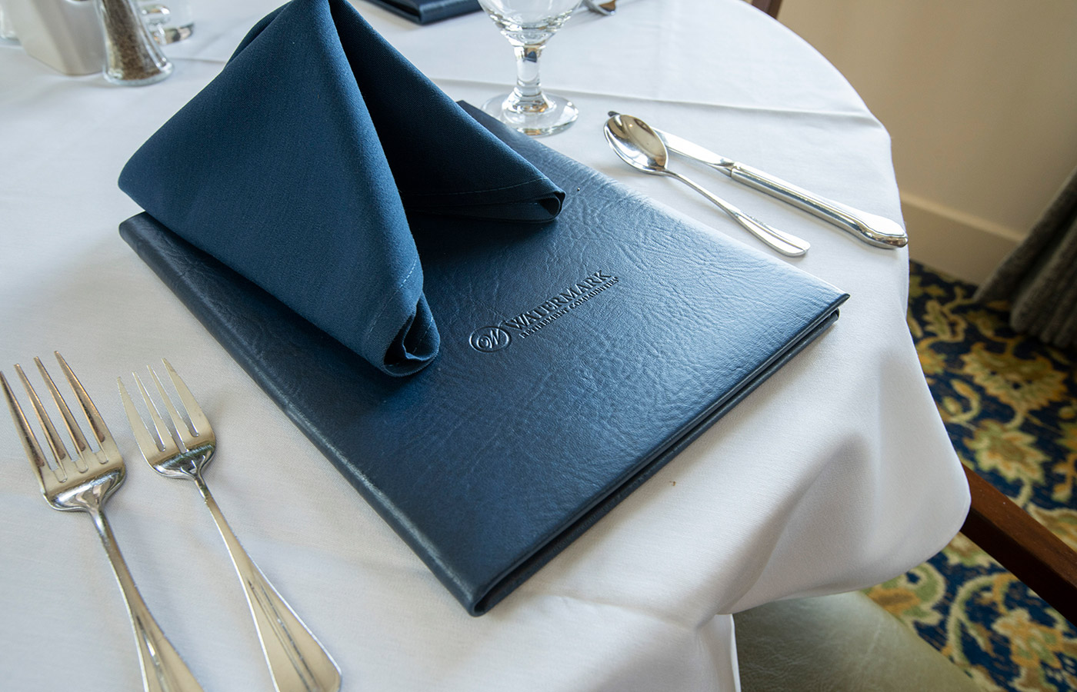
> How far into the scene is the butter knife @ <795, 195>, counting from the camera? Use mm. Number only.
484
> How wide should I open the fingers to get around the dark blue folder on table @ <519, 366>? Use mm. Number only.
244
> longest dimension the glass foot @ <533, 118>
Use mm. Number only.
63
